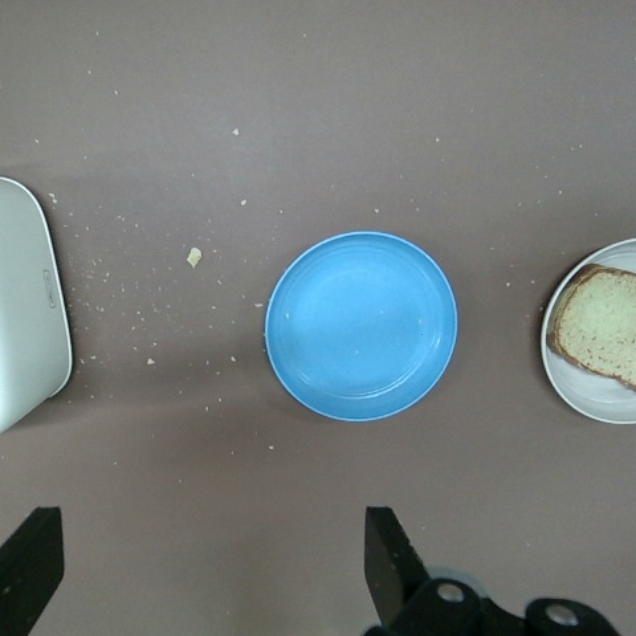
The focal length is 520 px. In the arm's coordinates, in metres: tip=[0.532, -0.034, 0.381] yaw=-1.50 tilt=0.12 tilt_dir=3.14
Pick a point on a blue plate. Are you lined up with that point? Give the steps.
Blue plate: at (359, 323)
Going straight down, the gripper lands at: (241, 308)
Error right in the image ≈ 0.126 m
Error up in the image ≈ -0.019 m
Image right, in the arm's axes = (cos(yaw), sin(yaw)) = (cos(-1.50), sin(-1.50)) = (0.071, -0.997)
Image up, in the arm's axes = (-sin(yaw), cos(yaw)) = (0.997, 0.071)
Move = error right × image right + error up × image up = 0.126 × (0.071, -0.997) + (-0.019) × (0.997, 0.071) = (-0.010, -0.127) m
Target = tip + move = (0.532, -0.034) + (-0.010, -0.127) = (0.522, -0.161) m
Distance to move = √((-0.010)² + (-0.127)²) = 0.127 m
Lined up (within 0.02 m)? 0.127 ≥ 0.02, so no
